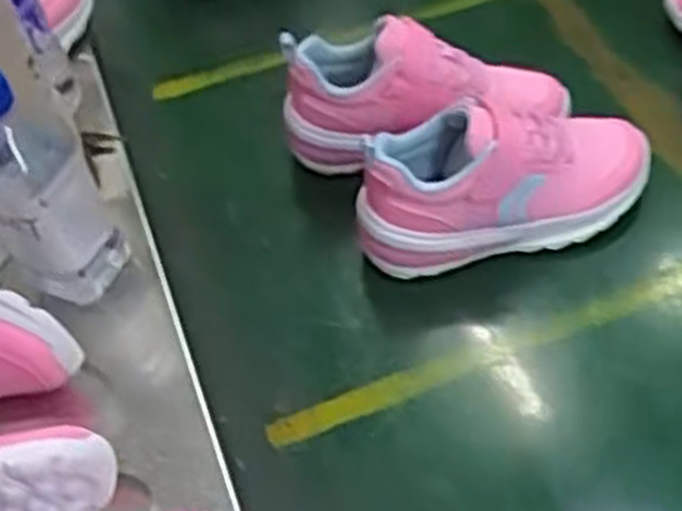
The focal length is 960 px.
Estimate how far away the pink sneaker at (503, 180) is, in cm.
66.1
